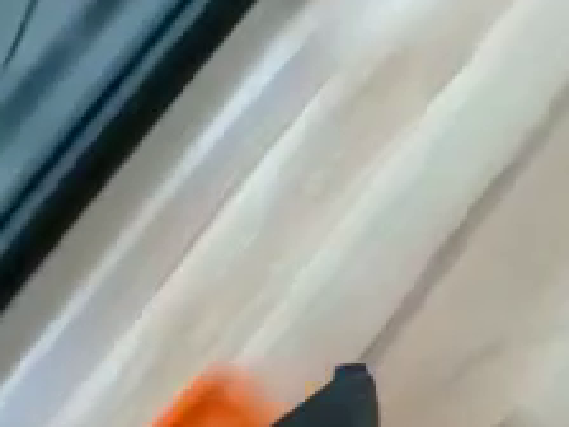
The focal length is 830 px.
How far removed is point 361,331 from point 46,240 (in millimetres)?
138

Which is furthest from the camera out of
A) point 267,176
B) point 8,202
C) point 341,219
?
point 8,202

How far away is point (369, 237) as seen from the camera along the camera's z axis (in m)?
0.285

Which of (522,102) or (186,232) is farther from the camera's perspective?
(186,232)

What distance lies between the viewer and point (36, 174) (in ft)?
1.119

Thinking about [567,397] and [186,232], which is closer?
[567,397]

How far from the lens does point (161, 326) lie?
309mm

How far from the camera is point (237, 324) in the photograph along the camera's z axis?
0.296 metres

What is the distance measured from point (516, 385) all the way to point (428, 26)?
5.47 inches

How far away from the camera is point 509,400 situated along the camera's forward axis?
9.56 inches

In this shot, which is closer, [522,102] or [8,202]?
[522,102]

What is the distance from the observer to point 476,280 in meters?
0.262

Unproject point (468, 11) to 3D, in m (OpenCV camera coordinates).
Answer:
(0.069, -0.075, 0.302)

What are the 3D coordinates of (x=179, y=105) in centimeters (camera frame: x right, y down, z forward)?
(-4.0, -4.3, 34.4)

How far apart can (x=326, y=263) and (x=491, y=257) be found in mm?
59

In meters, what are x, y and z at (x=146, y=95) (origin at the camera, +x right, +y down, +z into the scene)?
(-0.052, -0.046, 0.339)

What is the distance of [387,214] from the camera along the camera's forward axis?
0.285m

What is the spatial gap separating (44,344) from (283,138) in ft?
0.392

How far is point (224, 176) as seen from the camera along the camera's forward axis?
32.2 cm

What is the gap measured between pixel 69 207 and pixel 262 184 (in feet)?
0.264

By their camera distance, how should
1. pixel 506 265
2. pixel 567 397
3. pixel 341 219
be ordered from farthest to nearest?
pixel 341 219 → pixel 506 265 → pixel 567 397

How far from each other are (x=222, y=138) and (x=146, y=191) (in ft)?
0.120

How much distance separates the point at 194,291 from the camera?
1.013 feet
